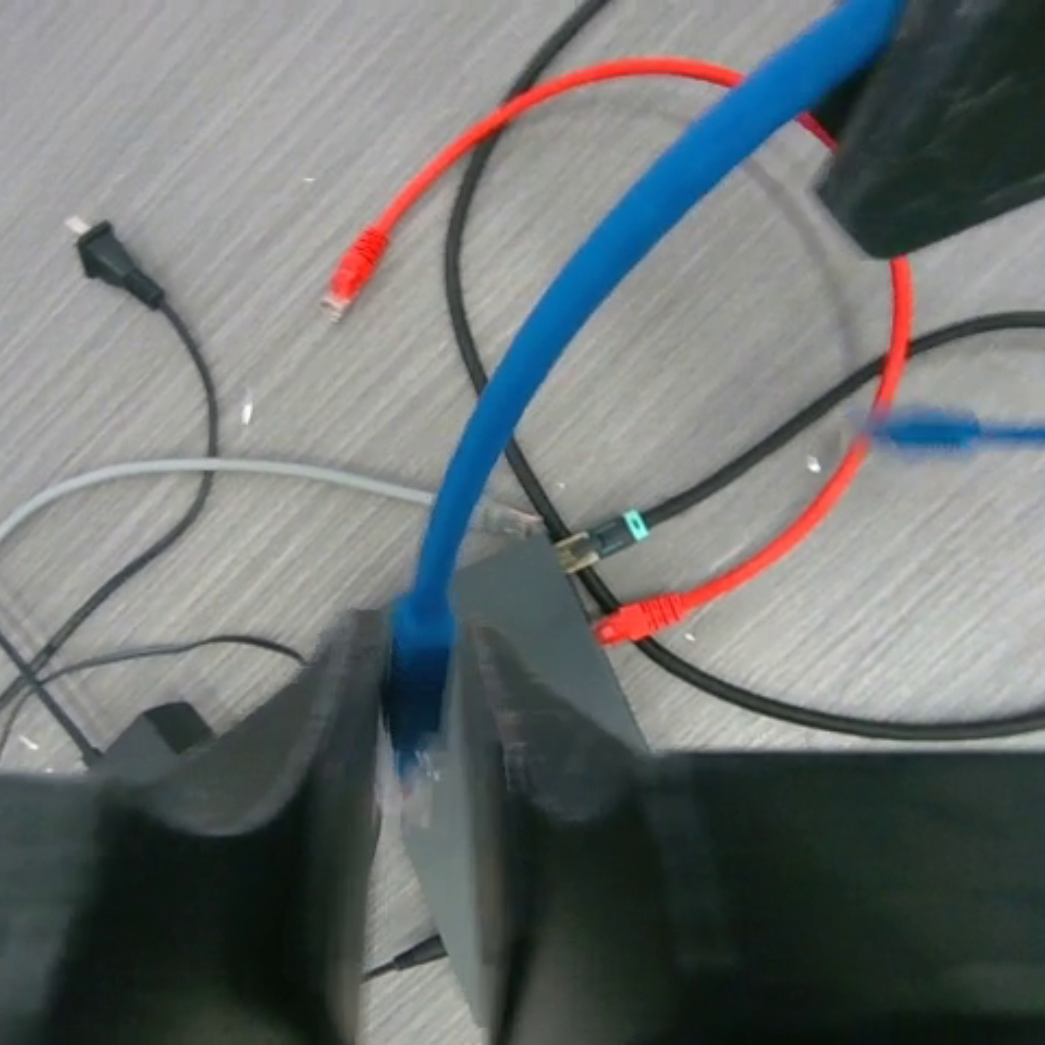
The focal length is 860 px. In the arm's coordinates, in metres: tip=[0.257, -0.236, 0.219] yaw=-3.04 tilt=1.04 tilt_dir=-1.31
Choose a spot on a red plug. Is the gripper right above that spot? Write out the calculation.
Red plug: pixel (358, 266)
Where the gripper would land: (550, 642)
Gap right in the picture ~ -0.080 m
Gap up in the picture ~ 0.160 m
Picture right, in the arm's axes = (cos(yaw), sin(yaw)) = (cos(-3.04), sin(-3.04)) = (-0.995, -0.101)
Picture up, in the arm's axes = (-sin(yaw), cos(yaw)) = (0.101, -0.995)
Move = gap right * picture right + gap up * picture up = -0.080 * (-0.995, -0.101) + 0.160 * (0.101, -0.995) = (0.096, -0.151) m
Goal = tip + move = (0.257, -0.236) + (0.096, -0.151) = (0.353, -0.387) m
Length of the move = sqrt(0.096**2 + (-0.151)**2) = 0.179 m
Lined up (within 0.02 m)? 0.179 >= 0.02, so no
